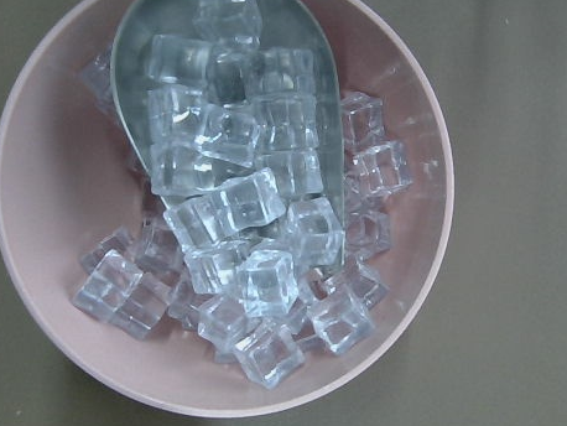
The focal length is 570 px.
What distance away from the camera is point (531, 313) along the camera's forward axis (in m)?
0.338

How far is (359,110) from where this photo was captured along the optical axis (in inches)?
11.61

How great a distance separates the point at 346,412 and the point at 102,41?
0.800 feet

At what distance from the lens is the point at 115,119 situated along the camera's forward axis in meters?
0.305

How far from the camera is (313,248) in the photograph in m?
0.260

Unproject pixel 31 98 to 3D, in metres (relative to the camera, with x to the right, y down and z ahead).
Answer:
(-0.110, -0.050, 0.261)

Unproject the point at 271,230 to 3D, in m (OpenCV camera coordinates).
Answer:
(-0.005, 0.008, 0.264)

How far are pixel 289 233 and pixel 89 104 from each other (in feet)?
0.395

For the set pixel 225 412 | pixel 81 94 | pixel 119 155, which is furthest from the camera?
pixel 119 155

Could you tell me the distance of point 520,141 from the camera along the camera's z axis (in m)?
0.340

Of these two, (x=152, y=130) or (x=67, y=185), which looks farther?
(x=67, y=185)

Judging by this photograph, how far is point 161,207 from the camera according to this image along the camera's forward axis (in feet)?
1.000

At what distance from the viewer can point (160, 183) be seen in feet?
0.864

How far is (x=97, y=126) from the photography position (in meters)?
0.305

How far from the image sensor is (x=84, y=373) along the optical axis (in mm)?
349

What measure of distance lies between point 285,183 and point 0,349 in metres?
0.215

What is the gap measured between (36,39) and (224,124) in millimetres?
162

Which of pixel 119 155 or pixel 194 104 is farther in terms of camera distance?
pixel 119 155

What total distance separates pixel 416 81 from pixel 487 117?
111 millimetres

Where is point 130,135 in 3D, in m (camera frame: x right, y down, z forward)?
(-0.068, -0.034, 0.262)

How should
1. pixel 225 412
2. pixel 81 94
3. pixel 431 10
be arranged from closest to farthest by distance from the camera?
pixel 225 412, pixel 81 94, pixel 431 10

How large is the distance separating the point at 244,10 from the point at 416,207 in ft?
0.400

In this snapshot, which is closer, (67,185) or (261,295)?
(261,295)
